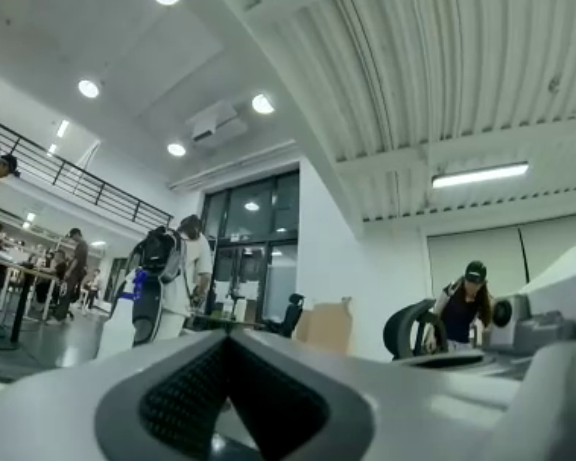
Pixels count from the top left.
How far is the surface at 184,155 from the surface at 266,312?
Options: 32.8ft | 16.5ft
16.5ft
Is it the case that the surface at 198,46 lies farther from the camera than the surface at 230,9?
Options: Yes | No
Yes
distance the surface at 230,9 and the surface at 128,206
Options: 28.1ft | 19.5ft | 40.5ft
19.5ft
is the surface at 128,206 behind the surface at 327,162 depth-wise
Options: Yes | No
Yes
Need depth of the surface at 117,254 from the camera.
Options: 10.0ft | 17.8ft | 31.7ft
17.8ft
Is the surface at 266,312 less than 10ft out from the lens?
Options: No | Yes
No
